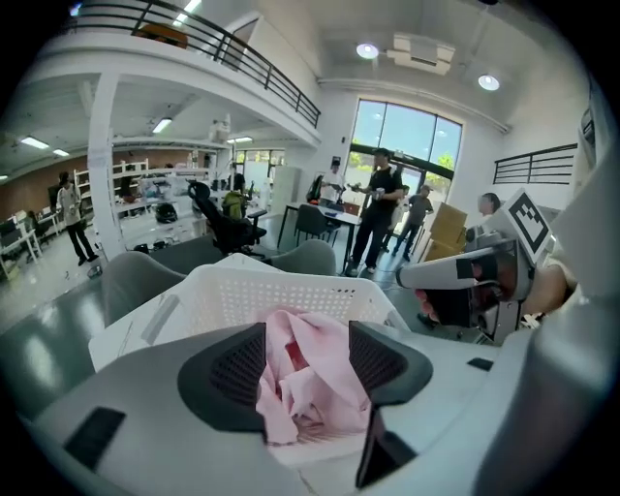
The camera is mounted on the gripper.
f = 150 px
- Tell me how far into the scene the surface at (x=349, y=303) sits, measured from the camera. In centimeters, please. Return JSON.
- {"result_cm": 31.9}
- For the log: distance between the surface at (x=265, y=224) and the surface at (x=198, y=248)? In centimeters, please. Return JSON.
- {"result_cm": 190.0}
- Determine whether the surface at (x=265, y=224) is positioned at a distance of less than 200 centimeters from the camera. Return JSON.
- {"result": false}
